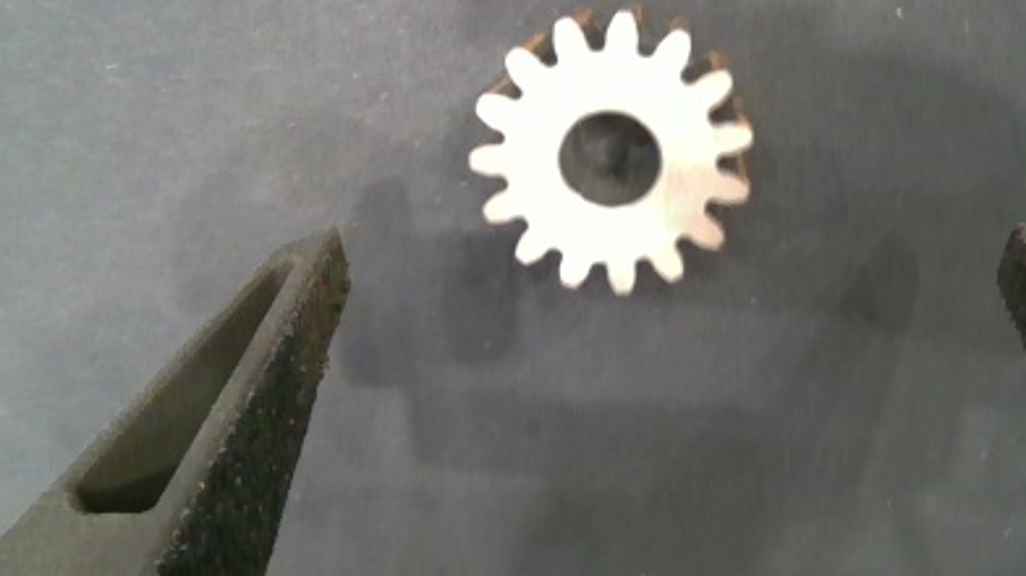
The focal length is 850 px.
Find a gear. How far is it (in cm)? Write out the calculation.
Position in the image: (611, 79)
Endpoints: (571, 19), (643, 257)
Span in pixels = √((643 − 571)² + (257 − 19)²) = 249 px
Actual span ≈ 3.6 cm
Depth = focal length × actual span ÷ span in pixels = 850 × 3.6 ÷ 249 = 12.3 cm
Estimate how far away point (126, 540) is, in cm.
7.3
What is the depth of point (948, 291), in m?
0.154
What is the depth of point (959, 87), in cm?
14.1
